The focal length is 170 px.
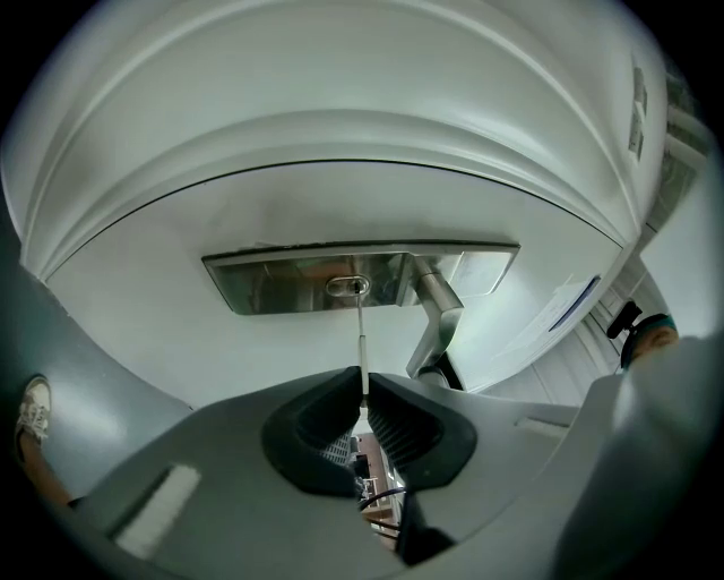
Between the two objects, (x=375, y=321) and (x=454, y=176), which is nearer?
(x=454, y=176)

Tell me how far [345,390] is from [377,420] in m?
0.03

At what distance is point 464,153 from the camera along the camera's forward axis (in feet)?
0.33

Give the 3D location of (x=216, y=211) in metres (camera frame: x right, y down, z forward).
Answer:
(-0.121, -0.064, 0.111)

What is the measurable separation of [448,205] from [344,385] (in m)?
0.16

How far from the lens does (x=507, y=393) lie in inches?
50.93

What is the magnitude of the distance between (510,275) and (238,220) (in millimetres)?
341

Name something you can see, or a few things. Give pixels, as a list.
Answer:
- key [364, 368]
- steel lock plate [272, 282]
- keyhole [346, 287]

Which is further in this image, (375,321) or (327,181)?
(375,321)

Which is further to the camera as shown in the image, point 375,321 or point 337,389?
point 375,321

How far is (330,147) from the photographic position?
97mm

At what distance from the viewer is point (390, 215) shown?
137 millimetres

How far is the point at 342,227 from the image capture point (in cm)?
13.9

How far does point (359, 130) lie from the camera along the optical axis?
8.9 cm

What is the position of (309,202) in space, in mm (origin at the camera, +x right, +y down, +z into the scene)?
(-40, -66, 122)

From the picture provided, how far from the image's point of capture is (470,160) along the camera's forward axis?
0.10m

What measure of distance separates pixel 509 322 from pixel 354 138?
0.45 meters

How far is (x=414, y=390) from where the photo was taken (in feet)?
0.24
